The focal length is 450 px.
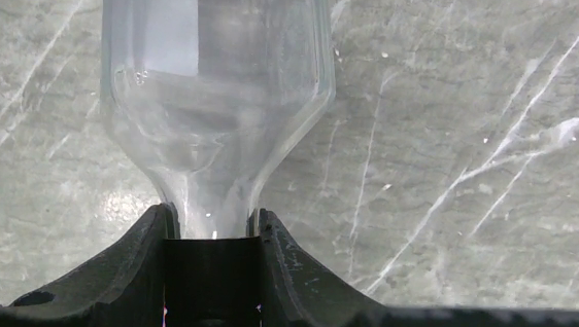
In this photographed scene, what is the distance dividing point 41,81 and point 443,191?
24.0cm

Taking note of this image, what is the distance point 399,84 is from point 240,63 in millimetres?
155

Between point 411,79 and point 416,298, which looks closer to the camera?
point 411,79

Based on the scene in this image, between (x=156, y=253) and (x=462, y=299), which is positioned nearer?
(x=156, y=253)

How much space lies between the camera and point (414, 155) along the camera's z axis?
0.883ft

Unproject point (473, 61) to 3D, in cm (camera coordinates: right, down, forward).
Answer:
(10.2, -5.7, 26.1)

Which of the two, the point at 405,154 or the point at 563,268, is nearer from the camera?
the point at 405,154

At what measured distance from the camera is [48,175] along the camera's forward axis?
24.4 centimetres

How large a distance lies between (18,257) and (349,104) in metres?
0.218

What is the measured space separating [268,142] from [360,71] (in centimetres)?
14.0

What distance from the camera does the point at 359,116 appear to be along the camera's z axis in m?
0.260

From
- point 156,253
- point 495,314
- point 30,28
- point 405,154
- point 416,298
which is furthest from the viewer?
point 416,298

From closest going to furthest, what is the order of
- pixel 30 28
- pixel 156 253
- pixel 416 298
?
pixel 156 253, pixel 30 28, pixel 416 298

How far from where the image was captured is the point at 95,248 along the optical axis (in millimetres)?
257

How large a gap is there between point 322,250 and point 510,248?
116 mm

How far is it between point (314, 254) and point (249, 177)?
156 mm

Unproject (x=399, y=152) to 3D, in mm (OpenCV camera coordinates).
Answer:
(63, -6, 267)

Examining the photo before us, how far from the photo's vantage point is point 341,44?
0.249 meters

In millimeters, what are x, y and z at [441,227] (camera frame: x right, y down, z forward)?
(91, 39, 281)

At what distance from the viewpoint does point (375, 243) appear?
10.95 inches

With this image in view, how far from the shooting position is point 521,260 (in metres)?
0.293

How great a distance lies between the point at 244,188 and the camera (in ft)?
0.426

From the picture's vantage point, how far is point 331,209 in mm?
270
